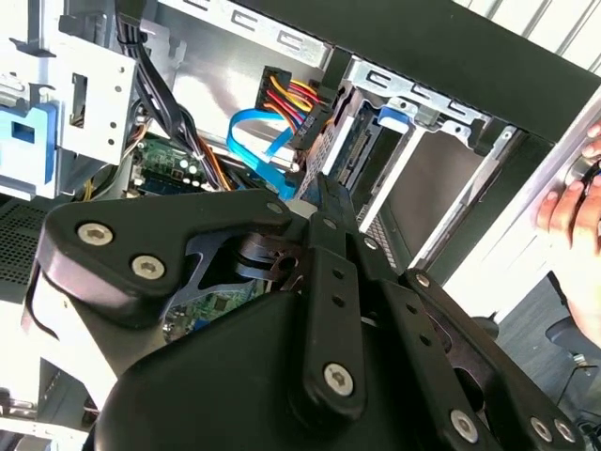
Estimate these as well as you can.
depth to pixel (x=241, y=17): 17 cm
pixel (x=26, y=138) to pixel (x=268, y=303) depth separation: 11 cm
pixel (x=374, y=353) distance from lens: 9 cm
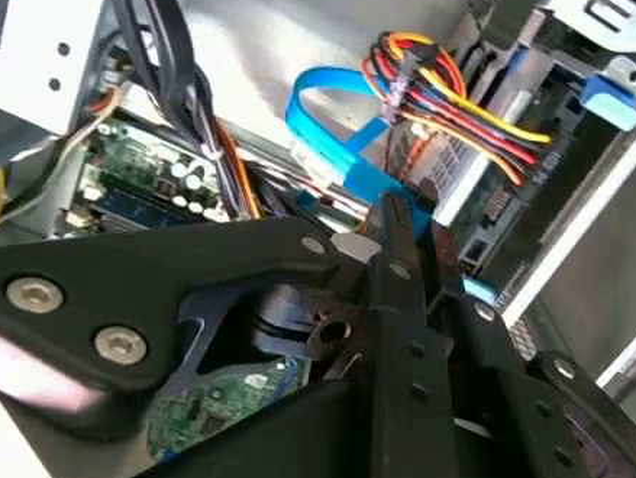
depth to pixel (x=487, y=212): 19 cm
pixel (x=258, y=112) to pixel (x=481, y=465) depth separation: 25 cm
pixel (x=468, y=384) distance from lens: 11 cm
